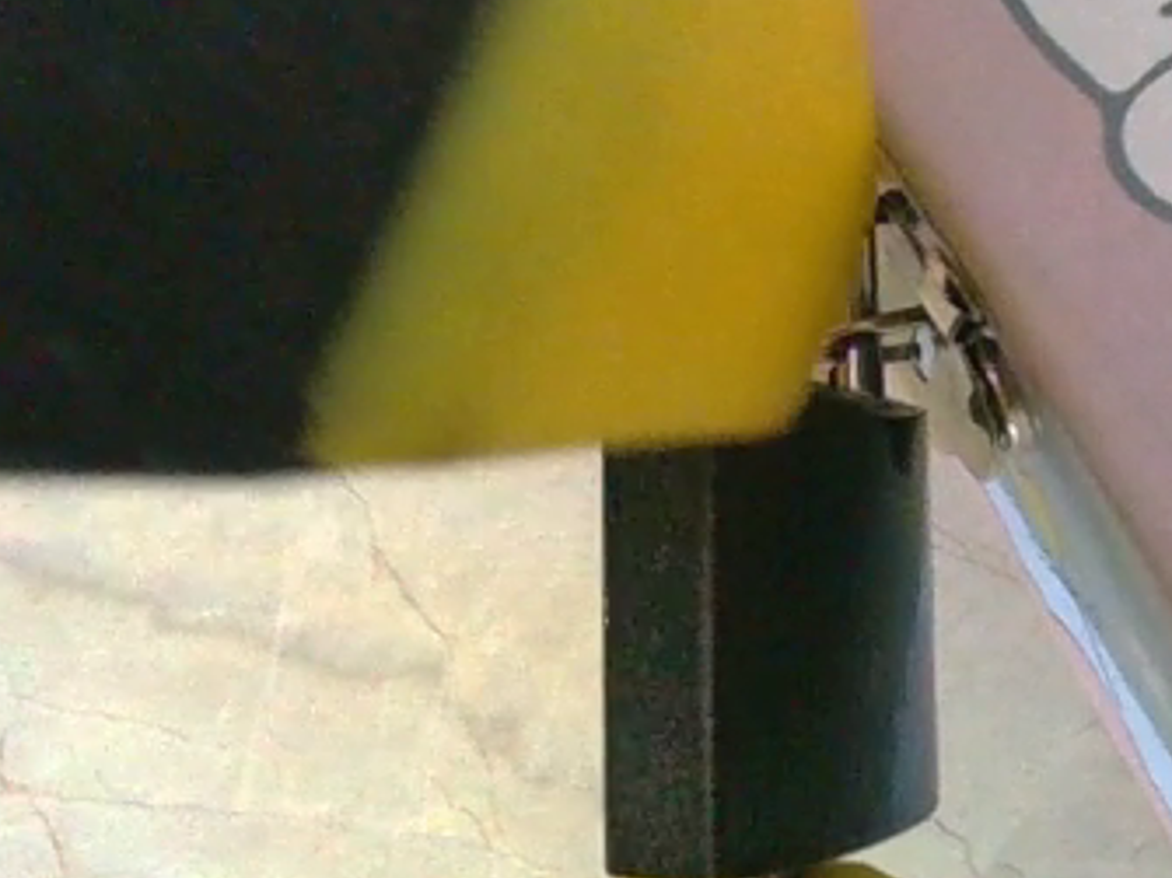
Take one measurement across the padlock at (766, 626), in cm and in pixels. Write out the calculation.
Actual size ≈ 2.4 cm
Opposite edges: (761, 441), (773, 875)
Size in pixels = √((773 - 761)² + (875 - 441)²) = 434 px
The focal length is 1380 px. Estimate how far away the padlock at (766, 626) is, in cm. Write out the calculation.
Depth = focal length · actual size / size in pixels = 1380 · 2.4 / 434 = 7.6 cm
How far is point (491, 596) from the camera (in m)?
0.15
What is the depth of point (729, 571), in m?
0.07
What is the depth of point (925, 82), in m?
0.07
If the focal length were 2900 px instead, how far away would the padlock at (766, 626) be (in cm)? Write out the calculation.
Depth = focal length · actual size / size in pixels = 2900 · 2.4 / 434 = 16.0 cm
